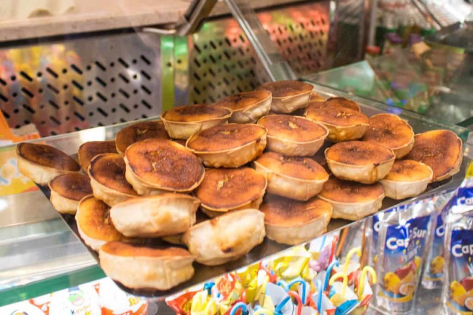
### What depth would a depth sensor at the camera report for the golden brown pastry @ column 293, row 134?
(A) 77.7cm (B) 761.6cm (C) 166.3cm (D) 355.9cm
(A) 77.7cm

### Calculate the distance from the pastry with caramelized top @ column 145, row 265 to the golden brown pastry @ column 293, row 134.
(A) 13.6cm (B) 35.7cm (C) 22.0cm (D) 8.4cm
(C) 22.0cm

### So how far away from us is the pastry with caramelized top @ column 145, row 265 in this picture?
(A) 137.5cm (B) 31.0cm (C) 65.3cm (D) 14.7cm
(C) 65.3cm

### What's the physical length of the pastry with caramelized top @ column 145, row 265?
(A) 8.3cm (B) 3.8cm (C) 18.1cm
(A) 8.3cm

